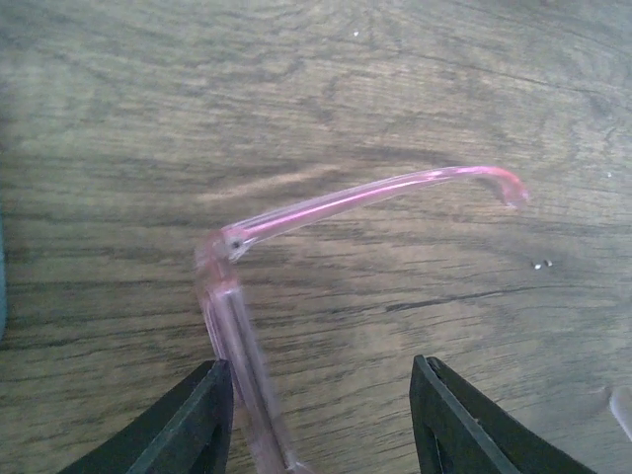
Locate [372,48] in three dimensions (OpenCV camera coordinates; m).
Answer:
(0.023, -0.084, 0.168)

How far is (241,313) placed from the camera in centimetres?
11.7

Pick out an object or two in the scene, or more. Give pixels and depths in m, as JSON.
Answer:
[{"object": "pink sunglasses", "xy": [237, 331], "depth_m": 0.115}]

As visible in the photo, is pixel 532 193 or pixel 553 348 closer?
pixel 553 348

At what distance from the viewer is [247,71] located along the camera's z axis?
0.461ft

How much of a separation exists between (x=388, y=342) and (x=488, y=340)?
0.05m

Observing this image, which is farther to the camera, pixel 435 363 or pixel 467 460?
pixel 435 363

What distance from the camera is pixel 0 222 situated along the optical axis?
9.9cm

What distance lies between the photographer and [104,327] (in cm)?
10.2

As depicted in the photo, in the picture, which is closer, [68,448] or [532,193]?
[68,448]

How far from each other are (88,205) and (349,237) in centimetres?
8.2

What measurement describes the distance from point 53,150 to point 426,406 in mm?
119

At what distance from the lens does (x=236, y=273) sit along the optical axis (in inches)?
4.71

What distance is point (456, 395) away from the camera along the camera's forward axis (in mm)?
70

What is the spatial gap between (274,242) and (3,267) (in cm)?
7.1

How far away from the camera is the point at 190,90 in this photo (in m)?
0.13

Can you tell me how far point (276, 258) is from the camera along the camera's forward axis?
126 mm

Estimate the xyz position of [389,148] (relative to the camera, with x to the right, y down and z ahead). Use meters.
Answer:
(0.028, -0.037, 0.157)
